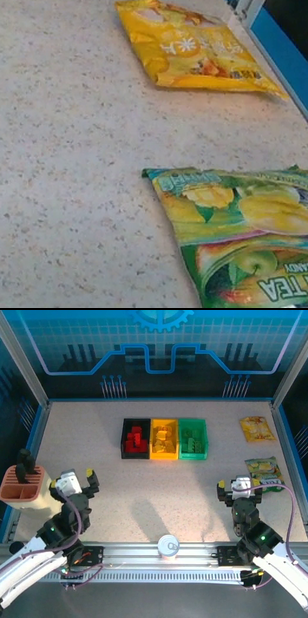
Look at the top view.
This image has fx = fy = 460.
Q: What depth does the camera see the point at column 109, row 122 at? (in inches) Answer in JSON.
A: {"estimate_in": 14.0}
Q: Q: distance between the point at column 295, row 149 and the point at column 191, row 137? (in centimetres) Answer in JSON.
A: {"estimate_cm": 9.5}
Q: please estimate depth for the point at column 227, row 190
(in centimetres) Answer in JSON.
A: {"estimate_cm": 30.7}
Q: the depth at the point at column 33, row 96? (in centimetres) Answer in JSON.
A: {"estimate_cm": 34.6}
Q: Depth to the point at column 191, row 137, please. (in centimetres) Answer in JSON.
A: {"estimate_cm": 37.7}
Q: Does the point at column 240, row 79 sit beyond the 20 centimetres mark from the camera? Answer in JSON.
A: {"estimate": true}
